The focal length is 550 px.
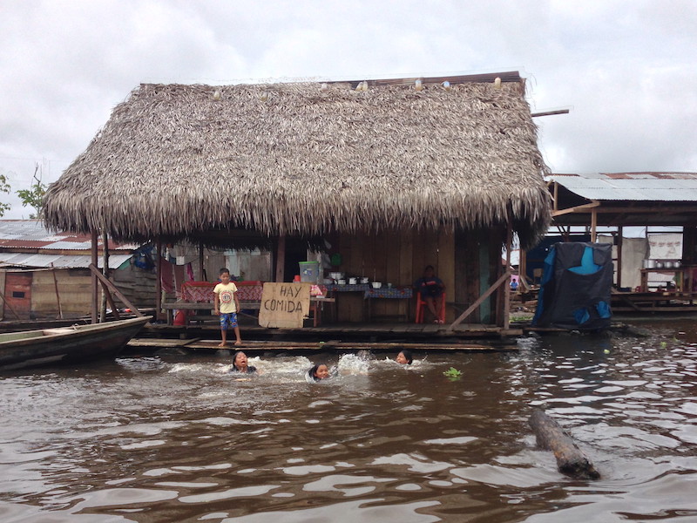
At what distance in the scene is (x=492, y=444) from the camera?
16.0ft

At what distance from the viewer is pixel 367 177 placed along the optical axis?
9.91 m

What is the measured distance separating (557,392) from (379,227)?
5.27 m

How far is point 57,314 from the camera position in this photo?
15.2 m

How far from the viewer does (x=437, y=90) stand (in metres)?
12.1

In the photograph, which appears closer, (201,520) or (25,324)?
(201,520)

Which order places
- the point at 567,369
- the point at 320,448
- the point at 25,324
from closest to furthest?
the point at 320,448 < the point at 567,369 < the point at 25,324

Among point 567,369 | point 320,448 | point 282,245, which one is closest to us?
point 320,448

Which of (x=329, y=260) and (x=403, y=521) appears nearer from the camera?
(x=403, y=521)

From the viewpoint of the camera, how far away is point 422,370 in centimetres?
852

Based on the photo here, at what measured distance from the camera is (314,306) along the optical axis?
1098cm

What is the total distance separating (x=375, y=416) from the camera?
5816 millimetres

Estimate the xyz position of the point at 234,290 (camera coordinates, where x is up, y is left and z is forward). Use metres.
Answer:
(-0.54, 2.09, 10.05)

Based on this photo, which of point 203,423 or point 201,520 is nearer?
point 201,520

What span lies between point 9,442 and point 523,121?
33.1 feet

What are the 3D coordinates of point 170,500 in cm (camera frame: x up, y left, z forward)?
(-163, 121, 372)

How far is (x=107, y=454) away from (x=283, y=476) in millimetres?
1634

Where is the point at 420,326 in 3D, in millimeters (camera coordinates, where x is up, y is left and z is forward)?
(-1286, -1424, 10836)

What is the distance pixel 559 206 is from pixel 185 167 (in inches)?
504

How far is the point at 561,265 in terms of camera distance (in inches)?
468

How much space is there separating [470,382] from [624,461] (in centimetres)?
310

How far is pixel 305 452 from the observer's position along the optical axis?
4.66 metres

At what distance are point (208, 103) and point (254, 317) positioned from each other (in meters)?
5.02
